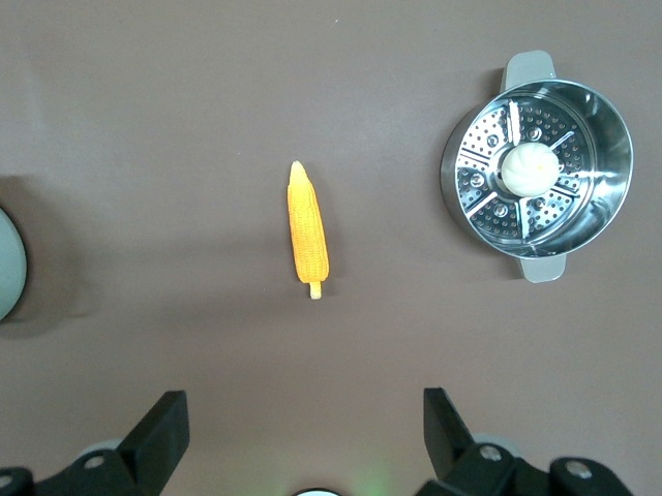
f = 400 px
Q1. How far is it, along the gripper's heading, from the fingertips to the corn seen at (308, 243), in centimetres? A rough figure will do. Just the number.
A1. 42

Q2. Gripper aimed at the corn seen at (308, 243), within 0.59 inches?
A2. no

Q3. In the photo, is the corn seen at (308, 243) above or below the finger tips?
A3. above

